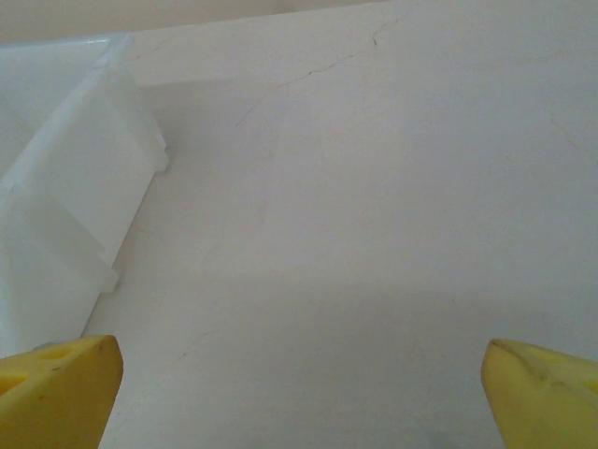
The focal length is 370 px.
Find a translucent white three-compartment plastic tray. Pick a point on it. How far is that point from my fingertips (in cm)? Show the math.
Where the fingertips would meet: pixel (302, 355), depth ≈ 9.4 cm
Translucent white three-compartment plastic tray: pixel (81, 153), depth ≈ 17.5 cm
Forward = object depth − fingertip depth = 17.5 − 9.4 = 8.1 cm
Right of the fingertips ≈ -10.5 cm
Down from the fingertips ≈ -6.8 cm
Distance = √(forward² + right² + down²) = √(8.1² + (-10.5)² + (-6.8)²) = 14.9 cm
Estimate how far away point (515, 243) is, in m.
0.178
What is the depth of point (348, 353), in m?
0.158
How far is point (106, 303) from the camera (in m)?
0.194
